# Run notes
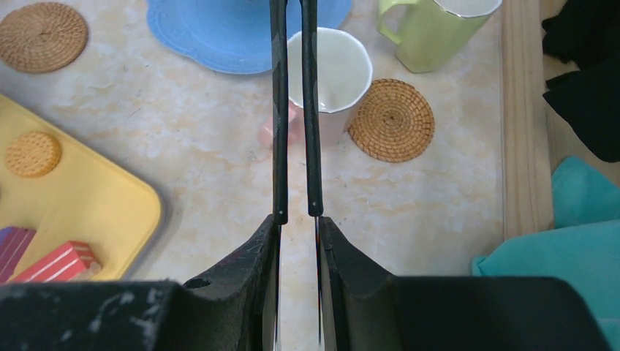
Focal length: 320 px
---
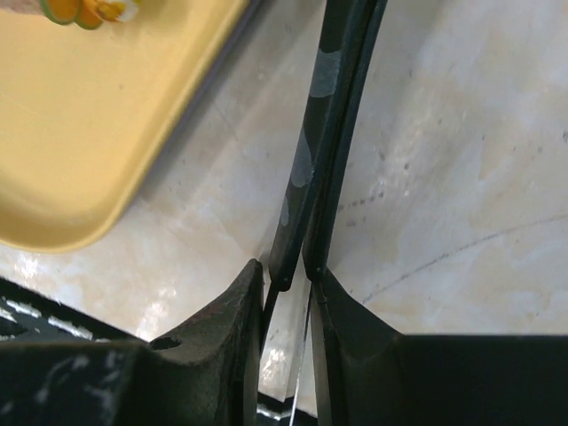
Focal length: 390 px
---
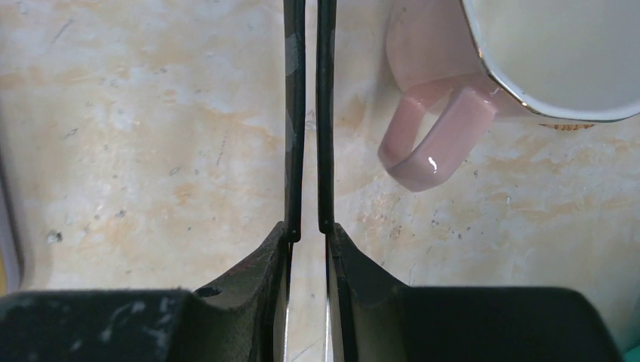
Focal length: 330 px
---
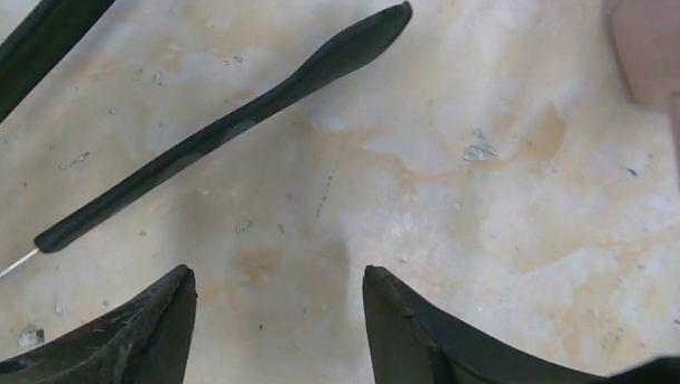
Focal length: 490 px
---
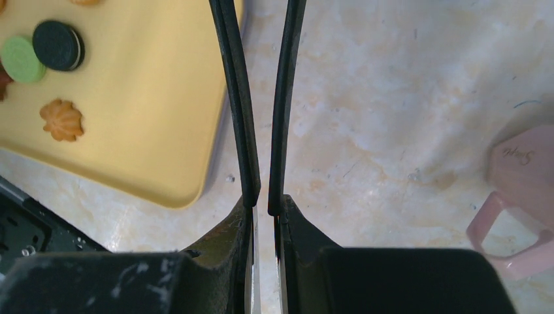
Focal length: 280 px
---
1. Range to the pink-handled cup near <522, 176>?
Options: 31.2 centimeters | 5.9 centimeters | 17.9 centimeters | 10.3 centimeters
17.9 centimeters
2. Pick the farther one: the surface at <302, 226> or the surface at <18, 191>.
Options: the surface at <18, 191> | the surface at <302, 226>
the surface at <18, 191>
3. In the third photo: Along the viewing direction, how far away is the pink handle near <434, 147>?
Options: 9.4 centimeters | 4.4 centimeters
9.4 centimeters
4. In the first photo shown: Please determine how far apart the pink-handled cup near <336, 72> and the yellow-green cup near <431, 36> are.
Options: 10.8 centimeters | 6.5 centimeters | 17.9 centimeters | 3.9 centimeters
10.8 centimeters
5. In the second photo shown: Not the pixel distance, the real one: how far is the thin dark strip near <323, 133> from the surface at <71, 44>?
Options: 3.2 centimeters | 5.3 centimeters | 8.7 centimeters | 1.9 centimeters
8.7 centimeters
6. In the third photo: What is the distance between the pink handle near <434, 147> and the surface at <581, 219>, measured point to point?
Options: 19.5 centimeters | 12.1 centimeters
19.5 centimeters
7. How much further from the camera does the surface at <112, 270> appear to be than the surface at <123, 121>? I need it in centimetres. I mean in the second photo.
2.5 centimeters.
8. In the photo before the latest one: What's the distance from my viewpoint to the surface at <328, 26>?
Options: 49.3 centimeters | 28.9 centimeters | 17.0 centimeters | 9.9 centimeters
17.0 centimeters
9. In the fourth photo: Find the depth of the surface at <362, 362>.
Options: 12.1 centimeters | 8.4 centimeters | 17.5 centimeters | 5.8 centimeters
17.5 centimeters
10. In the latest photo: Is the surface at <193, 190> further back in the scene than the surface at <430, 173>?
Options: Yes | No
Yes
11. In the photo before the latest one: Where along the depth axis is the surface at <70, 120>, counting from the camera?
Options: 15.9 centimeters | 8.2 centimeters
15.9 centimeters
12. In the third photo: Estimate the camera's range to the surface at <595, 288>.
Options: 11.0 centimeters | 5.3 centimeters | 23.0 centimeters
23.0 centimeters
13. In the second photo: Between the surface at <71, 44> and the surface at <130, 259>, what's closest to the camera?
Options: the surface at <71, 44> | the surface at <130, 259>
the surface at <71, 44>
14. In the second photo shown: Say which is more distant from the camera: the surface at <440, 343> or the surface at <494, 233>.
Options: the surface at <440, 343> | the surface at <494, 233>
the surface at <494, 233>
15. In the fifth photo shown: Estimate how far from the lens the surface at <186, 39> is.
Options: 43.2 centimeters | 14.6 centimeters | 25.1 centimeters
25.1 centimeters
